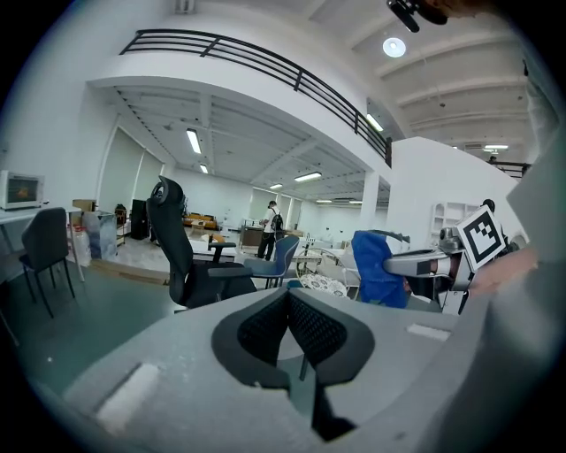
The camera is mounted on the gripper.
Operator: Please determine whether the cloth at (x=376, y=271) is closer to the camera than pixel (x=261, y=198). True or false?
Robot: true
Operator: How do pixel (x=277, y=110) and pixel (x=271, y=197) compare, which is closer to the camera?
Robot: pixel (x=277, y=110)
Operator: Tell me how far into the scene pixel (x=201, y=137) sits, measured from the camera.
Robot: 2.68 metres
Operator: Pixel (x=362, y=119) and pixel (x=392, y=154): which one is nearer to the camera?
Robot: pixel (x=362, y=119)
Operator: For this image, determine the depth of pixel (x=246, y=126).
Robot: 2.23 metres
